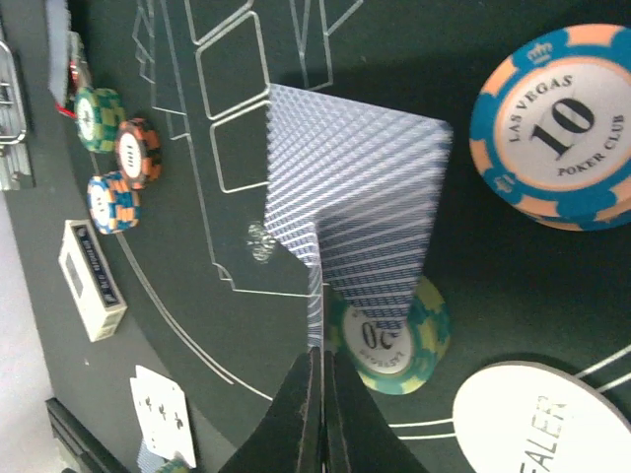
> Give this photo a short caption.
A robot gripper works over a poker table with chips and cards.
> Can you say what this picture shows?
It shows your dark gripper holding something flat with blue and white stripes above a dark table with poker chips and a white dealer button.
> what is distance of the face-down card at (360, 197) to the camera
~11.8 cm
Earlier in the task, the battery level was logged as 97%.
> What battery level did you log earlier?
The battery level logged earlier was 97%.
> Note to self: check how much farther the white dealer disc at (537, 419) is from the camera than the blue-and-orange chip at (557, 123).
~2.0 cm
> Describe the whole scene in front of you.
You are looking down at a dark table marked with white lines, with your gripper pinching a flat, blue-and-white striped item. Poker chips in blue, green and orange sit around it, along with a white disc printed with the word dealer. A small white box and a face-up card lie towards the left side.
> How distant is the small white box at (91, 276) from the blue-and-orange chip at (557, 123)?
~33.2 cm
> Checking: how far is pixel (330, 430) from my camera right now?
~6.2 cm
